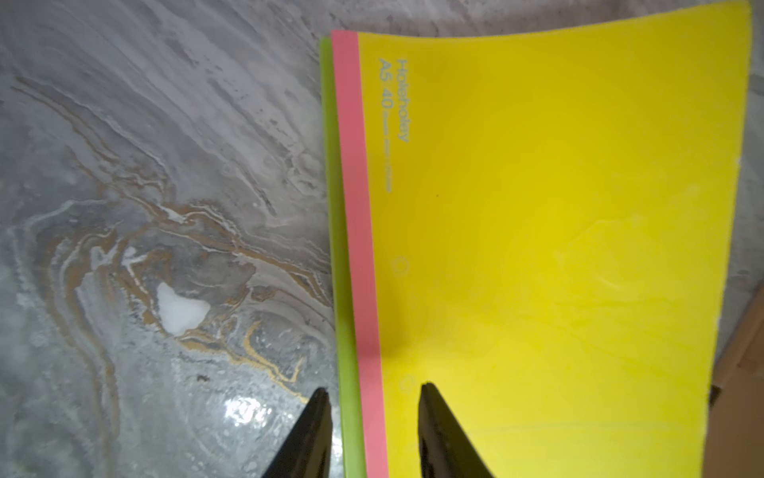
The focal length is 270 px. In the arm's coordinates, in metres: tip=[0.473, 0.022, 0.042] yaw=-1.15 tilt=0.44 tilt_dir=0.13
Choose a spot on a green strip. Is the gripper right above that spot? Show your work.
Green strip: at (351, 422)
Spot straight below the gripper: (370, 372)
Offset right in the image ≈ -0.007 m
Offset up in the image ≈ -0.022 m
Image right, in the arm's axes = (cos(yaw), sin(yaw)) = (cos(-1.15), sin(-1.15)) = (0.408, -0.913)
Image up, in the arm's axes = (-sin(yaw), cos(yaw)) = (0.913, 0.408)
Move = offset right × image right + offset up × image up = -0.007 × (0.408, -0.913) + (-0.022) × (0.913, 0.408) = (-0.023, -0.003) m
New position = tip + move = (0.473, 0.022) + (-0.023, -0.003) = (0.450, 0.019) m
Distance to move = √((-0.023)² + (-0.003)²) = 0.023 m
Lined up (within 0.02 m)? 0.023 ≥ 0.02, so no
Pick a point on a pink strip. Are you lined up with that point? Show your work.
Pink strip: at (343, 38)
Spot straight below the gripper: (370, 372)
Offset right in the image ≈ -0.010 m
Offset up in the image ≈ 0.122 m
Image right, in the arm's axes = (cos(yaw), sin(yaw)) = (cos(-1.15), sin(-1.15)) = (0.408, -0.913)
Image up, in the arm's axes = (-sin(yaw), cos(yaw)) = (0.913, 0.408)
Move = offset right × image right + offset up × image up = -0.010 × (0.408, -0.913) + 0.122 × (0.913, 0.408) = (0.107, 0.059) m
New position = tip + move = (0.473, 0.022) + (0.107, 0.059) = (0.580, 0.081) m
Distance to move = √(0.107² + 0.059²) = 0.122 m
Lined up (within 0.02 m)? 0.122 ≥ 0.02, so no
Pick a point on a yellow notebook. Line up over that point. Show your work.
Yellow notebook: at (539, 156)
Spot straight below the gripper: (370, 372)
Offset right in the image ≈ 0.069 m
Offset up in the image ≈ 0.084 m
Image right, in the arm's axes = (cos(yaw), sin(yaw)) = (cos(-1.15), sin(-1.15)) = (0.408, -0.913)
Image up, in the arm's axes = (-sin(yaw), cos(yaw)) = (0.913, 0.408)
Move = offset right × image right + offset up × image up = 0.069 × (0.408, -0.913) + 0.084 × (0.913, 0.408) = (0.105, -0.029) m
New position = tip + move = (0.473, 0.022) + (0.105, -0.029) = (0.578, -0.007) m
Distance to move = √(0.105² + (-0.029)²) = 0.109 m
Already lined up (within 0.02 m)? 0.109 ≥ 0.02, so no
